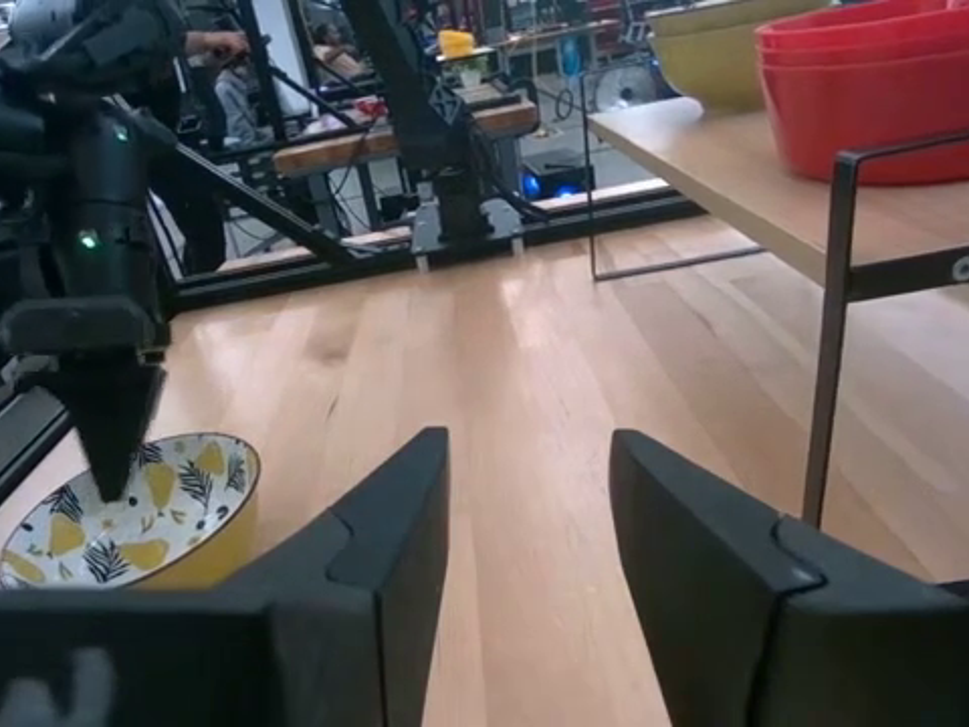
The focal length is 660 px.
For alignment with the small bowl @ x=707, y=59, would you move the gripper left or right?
right
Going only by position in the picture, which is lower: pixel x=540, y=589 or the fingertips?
pixel x=540, y=589
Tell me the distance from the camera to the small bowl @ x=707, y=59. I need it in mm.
431
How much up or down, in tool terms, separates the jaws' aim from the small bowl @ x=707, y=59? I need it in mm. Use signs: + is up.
+94
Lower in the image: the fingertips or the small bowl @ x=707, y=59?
the fingertips
